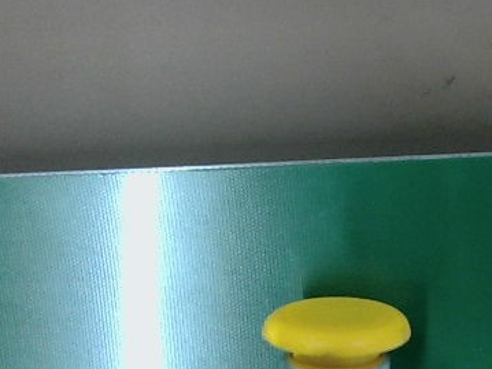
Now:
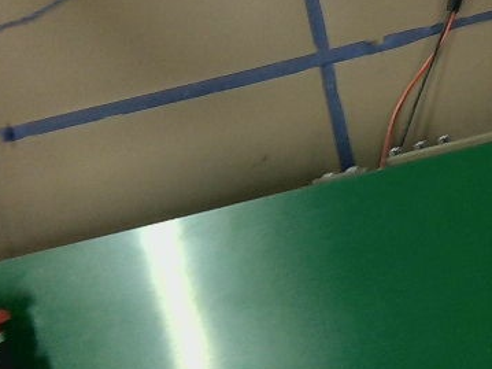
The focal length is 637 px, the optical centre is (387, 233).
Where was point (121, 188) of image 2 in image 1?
[184, 85]
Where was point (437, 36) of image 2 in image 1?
out of view
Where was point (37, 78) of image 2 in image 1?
out of view
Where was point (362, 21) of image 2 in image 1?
out of view
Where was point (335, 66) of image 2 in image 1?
out of view
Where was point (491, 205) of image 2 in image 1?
out of view
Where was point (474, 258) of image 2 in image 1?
out of view
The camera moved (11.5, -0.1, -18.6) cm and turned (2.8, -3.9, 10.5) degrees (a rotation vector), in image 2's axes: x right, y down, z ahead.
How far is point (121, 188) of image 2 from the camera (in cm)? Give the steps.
In image 1: (184, 85)
Lens distortion: small
With the camera's turn undone = (184, 85) rotated by (-2.8, 3.9, -10.5) degrees = (212, 154)
Parallax in x = 212 - 121 = 91 px
Pixels from centre = 212 - 387 = -175 px
Depth = (focal length · move right - pixels from centre · move ahead) / parallax = (637 · 11.5 - (-175) · (-18.6)) / 91 = (7325.5 - 3255) / 91 = 4070.5 / 91 = 44.7 cm
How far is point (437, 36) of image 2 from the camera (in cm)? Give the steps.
In image 1: out of view, so can't triangulate
Depth ≈ 42.0 cm
